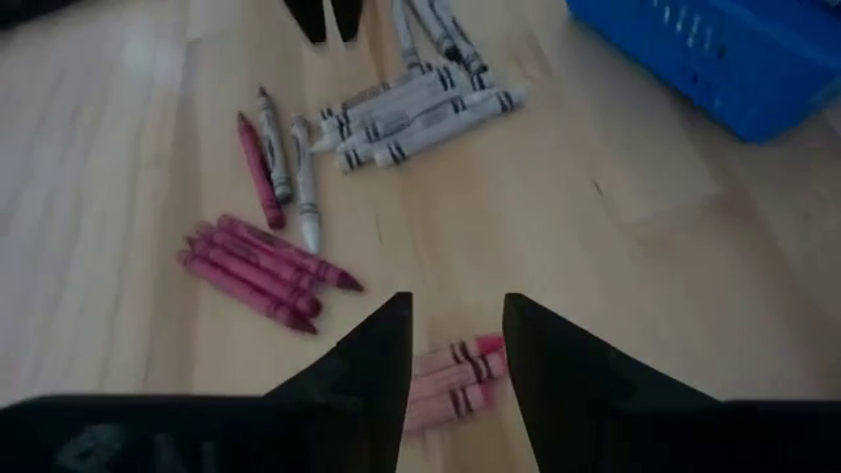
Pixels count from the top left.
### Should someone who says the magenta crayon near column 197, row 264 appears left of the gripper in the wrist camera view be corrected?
no

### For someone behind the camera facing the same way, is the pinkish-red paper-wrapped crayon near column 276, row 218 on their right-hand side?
no

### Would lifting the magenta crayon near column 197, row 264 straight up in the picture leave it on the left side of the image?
yes

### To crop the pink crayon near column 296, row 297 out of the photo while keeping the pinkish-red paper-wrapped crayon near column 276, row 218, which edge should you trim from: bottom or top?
bottom

